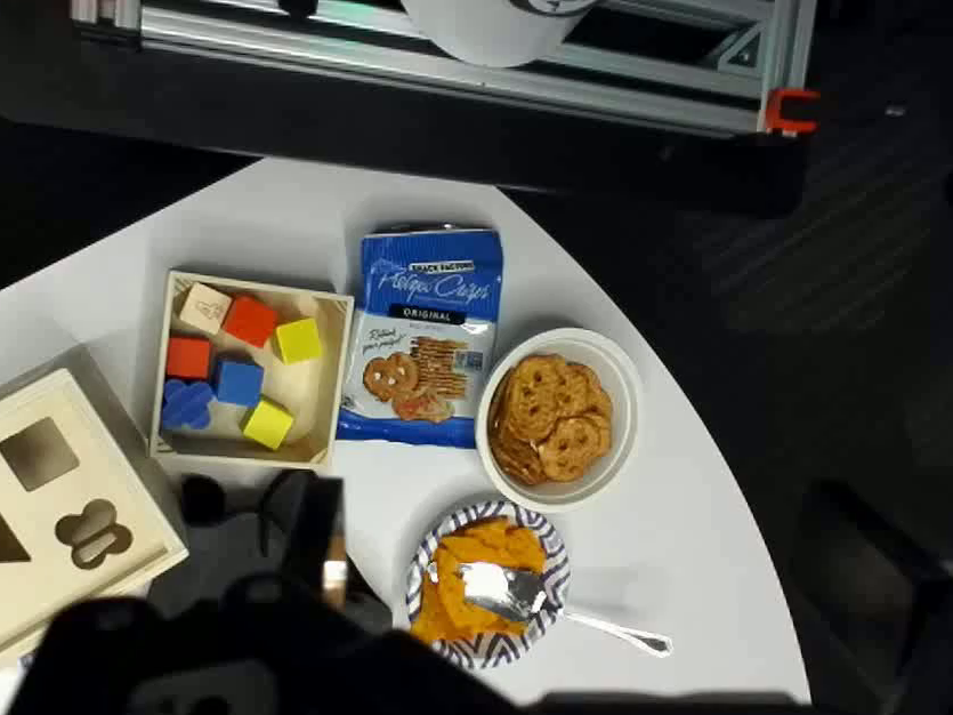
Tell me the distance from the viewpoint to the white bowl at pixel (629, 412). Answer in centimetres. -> 71.6 centimetres.
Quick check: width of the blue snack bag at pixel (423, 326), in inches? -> 4.7 inches.
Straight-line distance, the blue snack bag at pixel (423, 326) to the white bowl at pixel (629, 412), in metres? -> 0.194 metres.
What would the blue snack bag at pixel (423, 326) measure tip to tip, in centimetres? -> 17.3 centimetres.
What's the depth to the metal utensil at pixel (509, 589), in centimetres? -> 74.2 centimetres.
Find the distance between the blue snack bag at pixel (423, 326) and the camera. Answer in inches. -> 26.5 inches.
